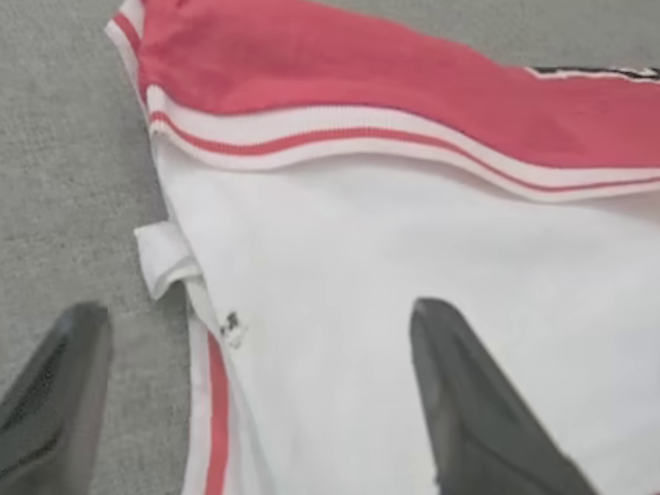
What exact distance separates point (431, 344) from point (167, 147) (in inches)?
4.32

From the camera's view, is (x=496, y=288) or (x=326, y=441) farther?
(x=496, y=288)

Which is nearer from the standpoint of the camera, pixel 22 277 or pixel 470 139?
pixel 22 277

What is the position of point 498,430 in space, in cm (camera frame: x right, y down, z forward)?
(1.8, 2.0, 8.3)

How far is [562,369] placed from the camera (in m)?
0.169

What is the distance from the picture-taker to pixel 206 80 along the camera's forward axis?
19.8cm

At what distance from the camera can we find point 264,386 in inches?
5.93

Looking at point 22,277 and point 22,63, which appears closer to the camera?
point 22,277

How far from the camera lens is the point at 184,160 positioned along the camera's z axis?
0.186 metres

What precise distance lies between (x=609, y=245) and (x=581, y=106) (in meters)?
0.069

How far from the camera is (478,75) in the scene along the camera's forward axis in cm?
22.5

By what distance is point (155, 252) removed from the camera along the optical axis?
0.178 m

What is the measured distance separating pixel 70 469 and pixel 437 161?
0.142 meters

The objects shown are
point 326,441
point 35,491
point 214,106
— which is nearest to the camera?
point 35,491

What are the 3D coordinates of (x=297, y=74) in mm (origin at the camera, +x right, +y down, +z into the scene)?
(-9, -47, 207)

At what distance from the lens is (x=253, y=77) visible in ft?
0.665

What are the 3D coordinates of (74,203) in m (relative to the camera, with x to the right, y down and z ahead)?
(-0.067, -0.011, 0.194)

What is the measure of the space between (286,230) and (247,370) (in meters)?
0.042

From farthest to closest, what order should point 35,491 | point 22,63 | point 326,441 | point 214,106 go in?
point 22,63
point 214,106
point 326,441
point 35,491

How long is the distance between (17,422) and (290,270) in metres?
0.099

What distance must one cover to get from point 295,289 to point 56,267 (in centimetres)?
5.9

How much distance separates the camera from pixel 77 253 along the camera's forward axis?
18.4cm

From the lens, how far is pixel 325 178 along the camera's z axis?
0.639 ft
